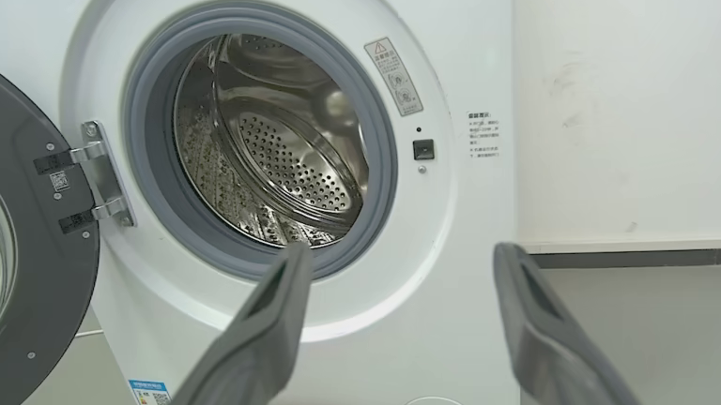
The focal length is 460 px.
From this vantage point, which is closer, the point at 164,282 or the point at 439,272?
the point at 439,272

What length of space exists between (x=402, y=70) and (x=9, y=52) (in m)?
0.457

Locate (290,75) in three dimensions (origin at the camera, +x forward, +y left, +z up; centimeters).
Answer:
(90.3, 13.2, 24.1)

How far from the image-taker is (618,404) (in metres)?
0.065

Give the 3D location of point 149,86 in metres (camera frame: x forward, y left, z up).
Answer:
(0.565, 0.245, 0.135)

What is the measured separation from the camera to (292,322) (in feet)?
0.305

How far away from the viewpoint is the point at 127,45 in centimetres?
55.4

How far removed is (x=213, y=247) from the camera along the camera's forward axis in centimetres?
63.7

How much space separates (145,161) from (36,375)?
0.289 m

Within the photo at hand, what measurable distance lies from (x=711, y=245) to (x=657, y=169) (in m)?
0.229

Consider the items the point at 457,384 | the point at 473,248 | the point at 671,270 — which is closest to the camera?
the point at 473,248

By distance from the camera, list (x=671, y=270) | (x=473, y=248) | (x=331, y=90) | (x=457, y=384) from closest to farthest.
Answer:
(x=473, y=248) → (x=457, y=384) → (x=331, y=90) → (x=671, y=270)

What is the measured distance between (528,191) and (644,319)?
0.370 m

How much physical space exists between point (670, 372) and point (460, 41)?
0.707m

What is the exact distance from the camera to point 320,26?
1.610 feet

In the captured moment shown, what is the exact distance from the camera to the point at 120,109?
23.15 inches

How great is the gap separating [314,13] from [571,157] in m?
0.752

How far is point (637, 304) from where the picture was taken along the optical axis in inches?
37.21

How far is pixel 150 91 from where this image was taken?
1.868 feet

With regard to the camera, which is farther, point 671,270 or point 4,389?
point 671,270

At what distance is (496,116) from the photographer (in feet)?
1.492

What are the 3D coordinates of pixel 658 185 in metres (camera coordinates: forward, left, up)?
(0.992, -0.665, 0.042)

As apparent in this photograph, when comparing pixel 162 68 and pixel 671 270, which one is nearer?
pixel 162 68
